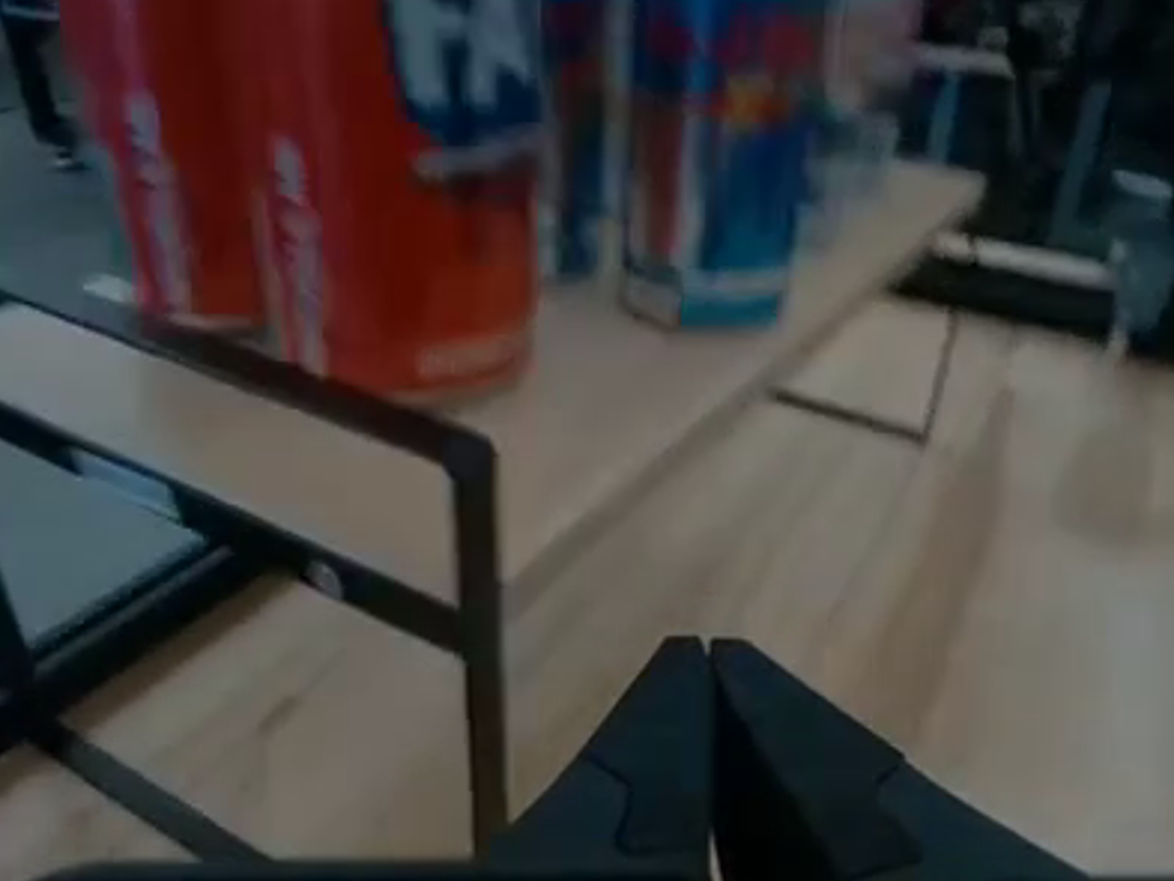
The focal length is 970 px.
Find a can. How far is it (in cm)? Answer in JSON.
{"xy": [724, 28], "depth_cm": 23.8}
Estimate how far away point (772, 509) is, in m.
0.485
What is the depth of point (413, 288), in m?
0.210
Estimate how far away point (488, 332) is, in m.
0.226
